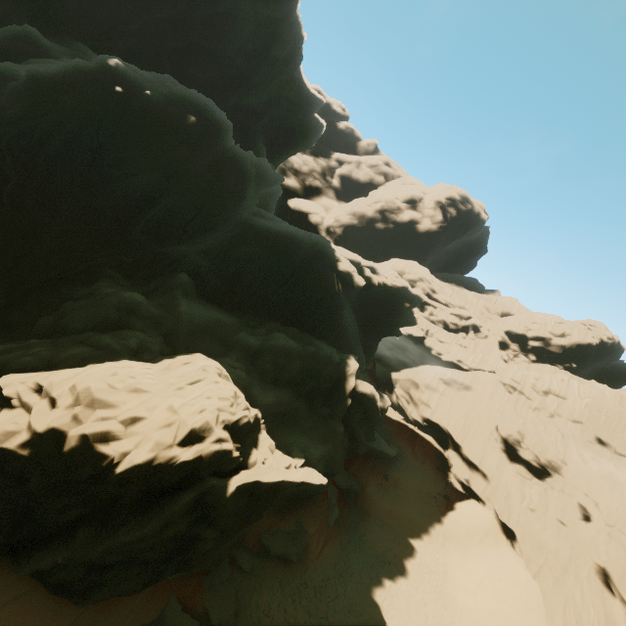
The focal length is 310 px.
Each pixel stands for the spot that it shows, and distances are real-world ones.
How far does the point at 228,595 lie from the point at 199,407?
12.0m

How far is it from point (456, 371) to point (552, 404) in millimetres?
12443

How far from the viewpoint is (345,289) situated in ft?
110

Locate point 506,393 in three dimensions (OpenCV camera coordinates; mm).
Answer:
(26751, 11175, 43344)

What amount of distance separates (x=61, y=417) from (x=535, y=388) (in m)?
50.5

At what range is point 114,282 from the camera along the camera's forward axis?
23.3 m

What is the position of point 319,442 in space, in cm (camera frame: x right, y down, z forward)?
(43, 882, 2130)

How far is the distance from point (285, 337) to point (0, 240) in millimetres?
19020

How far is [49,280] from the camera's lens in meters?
22.1

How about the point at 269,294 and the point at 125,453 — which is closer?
the point at 125,453

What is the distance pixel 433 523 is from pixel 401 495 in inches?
147

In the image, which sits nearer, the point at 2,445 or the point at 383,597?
the point at 2,445

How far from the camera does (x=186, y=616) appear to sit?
14797 mm

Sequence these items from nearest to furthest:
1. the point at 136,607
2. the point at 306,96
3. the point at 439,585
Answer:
the point at 136,607 → the point at 439,585 → the point at 306,96

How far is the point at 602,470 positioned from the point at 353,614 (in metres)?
26.6

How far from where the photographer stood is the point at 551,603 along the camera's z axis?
22484mm

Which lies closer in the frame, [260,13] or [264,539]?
[264,539]

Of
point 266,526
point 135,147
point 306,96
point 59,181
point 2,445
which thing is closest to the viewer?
point 2,445

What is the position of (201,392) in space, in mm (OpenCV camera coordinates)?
(-4979, 3576, 14039)

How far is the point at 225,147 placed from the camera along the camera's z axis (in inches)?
984

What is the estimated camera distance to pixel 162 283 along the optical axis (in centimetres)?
2327

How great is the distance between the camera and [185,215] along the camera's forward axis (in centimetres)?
2352

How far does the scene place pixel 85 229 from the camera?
70.6 ft
